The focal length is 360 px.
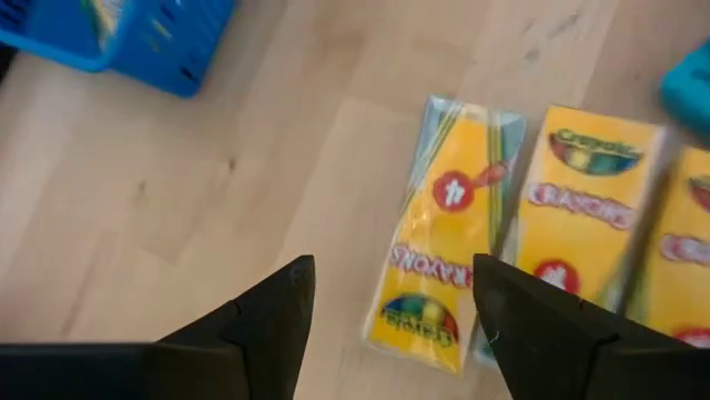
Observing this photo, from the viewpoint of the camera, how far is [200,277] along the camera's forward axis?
0.172 m

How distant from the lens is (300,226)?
0.165m

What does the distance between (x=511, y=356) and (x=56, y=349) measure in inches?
3.30

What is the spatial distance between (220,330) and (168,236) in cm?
13.7

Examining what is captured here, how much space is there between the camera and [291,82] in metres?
0.177

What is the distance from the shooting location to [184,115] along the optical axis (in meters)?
0.188

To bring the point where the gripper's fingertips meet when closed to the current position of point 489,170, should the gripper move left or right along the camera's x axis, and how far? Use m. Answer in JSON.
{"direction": "right", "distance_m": 0.038}

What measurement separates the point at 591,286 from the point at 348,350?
0.311ft

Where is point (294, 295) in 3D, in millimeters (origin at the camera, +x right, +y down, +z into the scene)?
(-15, 21, 83)

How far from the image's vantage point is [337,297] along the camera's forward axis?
6.15 inches

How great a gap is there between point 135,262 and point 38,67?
0.469 feet

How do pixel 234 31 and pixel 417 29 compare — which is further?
pixel 234 31

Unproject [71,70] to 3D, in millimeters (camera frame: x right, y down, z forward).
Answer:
(-169, -78, 209)

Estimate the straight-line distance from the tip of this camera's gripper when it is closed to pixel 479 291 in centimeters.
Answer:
2.6

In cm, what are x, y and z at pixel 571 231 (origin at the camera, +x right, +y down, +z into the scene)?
(7.4, 1.0, 12.3)

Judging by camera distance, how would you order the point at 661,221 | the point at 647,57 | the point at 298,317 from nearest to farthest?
the point at 298,317 → the point at 661,221 → the point at 647,57

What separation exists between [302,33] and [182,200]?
103 millimetres

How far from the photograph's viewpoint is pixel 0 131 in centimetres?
21.4

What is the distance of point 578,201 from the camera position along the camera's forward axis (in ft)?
0.409

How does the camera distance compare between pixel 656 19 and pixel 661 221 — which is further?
pixel 656 19

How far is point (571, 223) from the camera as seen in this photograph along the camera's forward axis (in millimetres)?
124

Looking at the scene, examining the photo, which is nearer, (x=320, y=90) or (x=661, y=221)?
(x=661, y=221)

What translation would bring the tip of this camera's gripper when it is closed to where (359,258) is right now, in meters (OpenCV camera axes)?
(-0.009, 0.005, 0.047)

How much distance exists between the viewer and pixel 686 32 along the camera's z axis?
0.467 ft

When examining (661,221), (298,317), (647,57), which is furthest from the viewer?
(647,57)

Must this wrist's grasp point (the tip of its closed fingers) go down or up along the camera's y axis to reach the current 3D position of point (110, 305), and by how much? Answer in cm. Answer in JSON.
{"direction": "down", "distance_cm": 3.2}

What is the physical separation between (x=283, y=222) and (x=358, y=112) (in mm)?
62
